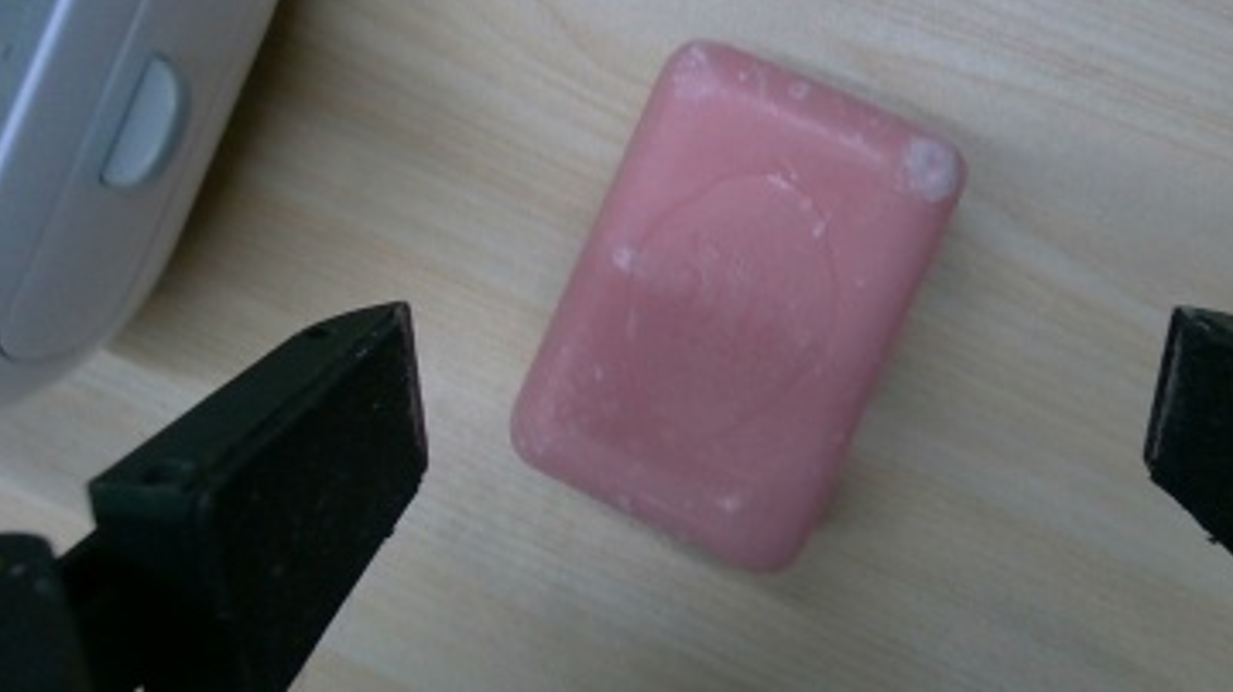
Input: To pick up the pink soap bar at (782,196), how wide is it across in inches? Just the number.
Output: 2.0
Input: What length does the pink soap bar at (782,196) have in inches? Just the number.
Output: 2.9
